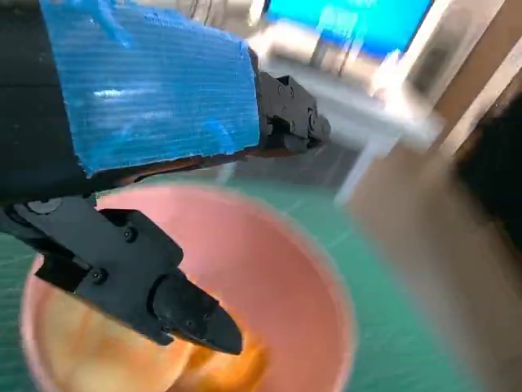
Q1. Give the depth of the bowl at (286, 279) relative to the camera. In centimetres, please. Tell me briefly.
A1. The range from the camera to the bowl at (286, 279) is 26.0 cm.

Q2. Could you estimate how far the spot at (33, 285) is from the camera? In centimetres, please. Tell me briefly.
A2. Measured from the camera, the spot at (33, 285) is 15.5 cm away.

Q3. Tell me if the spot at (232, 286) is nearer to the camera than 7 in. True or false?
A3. False

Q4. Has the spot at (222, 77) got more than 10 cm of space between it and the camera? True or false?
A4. False

